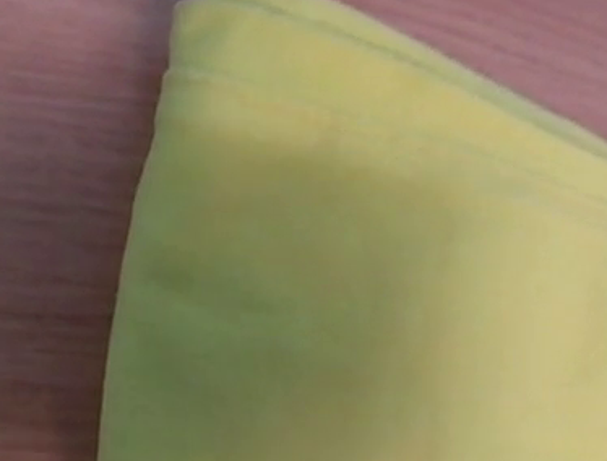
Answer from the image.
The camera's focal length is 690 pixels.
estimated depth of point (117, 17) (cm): 18.0
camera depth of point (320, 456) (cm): 15.8
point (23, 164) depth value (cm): 16.0
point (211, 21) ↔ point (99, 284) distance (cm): 7.4
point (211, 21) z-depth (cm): 17.5
